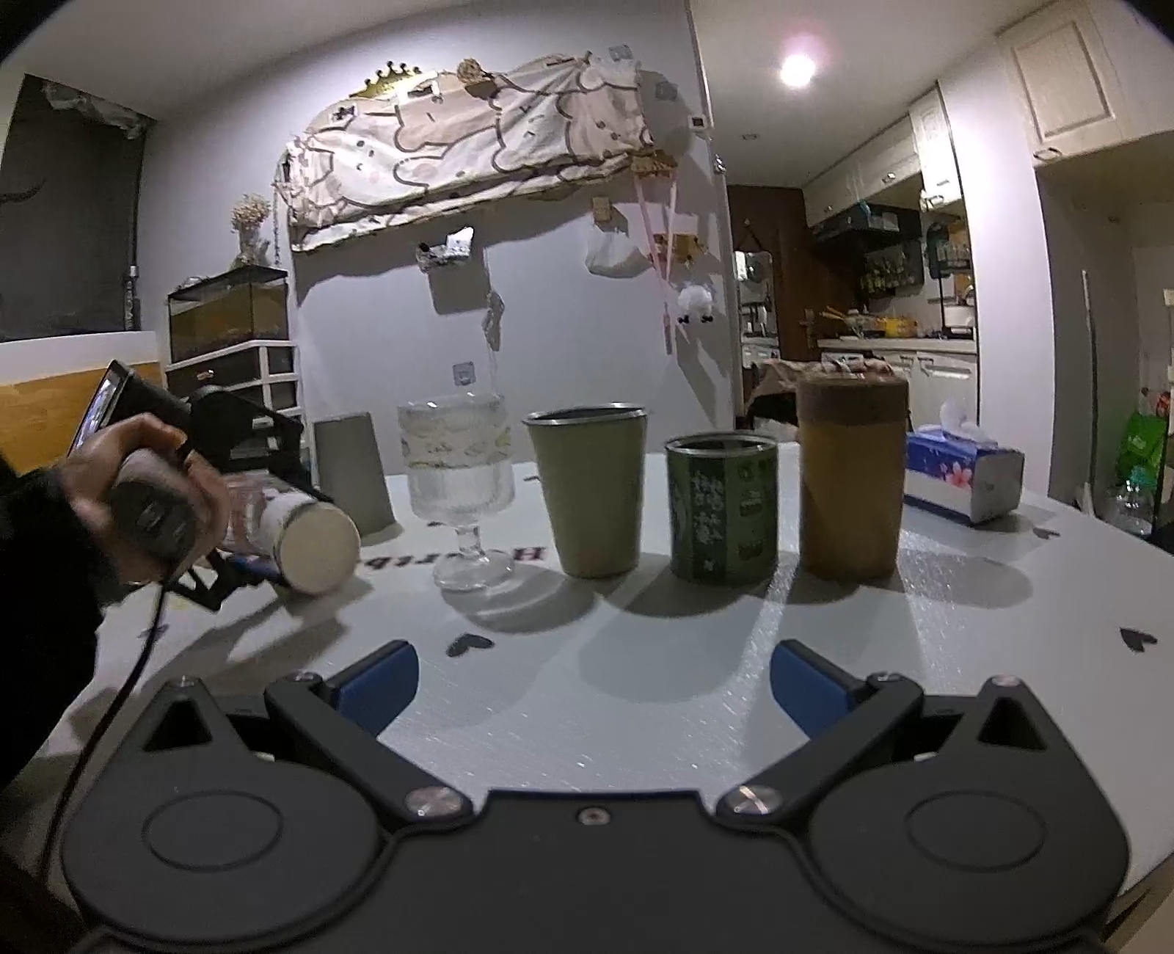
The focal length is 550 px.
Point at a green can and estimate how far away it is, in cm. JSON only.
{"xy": [723, 478], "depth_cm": 30.1}
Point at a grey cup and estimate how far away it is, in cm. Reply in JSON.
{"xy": [588, 452], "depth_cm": 32.1}
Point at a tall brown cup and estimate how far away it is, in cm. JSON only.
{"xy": [850, 419], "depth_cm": 27.6}
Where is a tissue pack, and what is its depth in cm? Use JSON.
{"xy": [955, 478], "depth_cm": 36.2}
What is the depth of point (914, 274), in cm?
246.9
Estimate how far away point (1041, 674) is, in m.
0.18
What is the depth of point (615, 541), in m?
0.34
